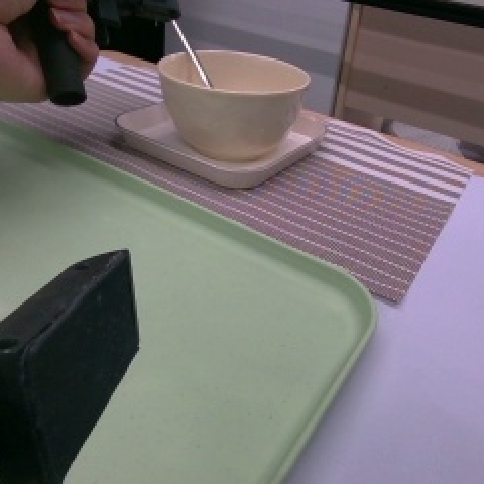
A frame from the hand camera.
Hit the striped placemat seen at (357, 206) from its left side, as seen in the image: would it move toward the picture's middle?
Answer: no
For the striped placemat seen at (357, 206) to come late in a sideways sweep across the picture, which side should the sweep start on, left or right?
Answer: left
